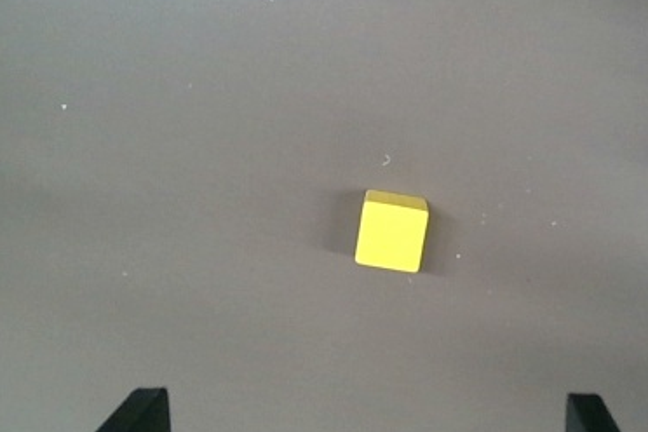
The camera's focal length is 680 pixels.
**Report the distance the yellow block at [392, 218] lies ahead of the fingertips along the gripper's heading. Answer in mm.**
~343 millimeters

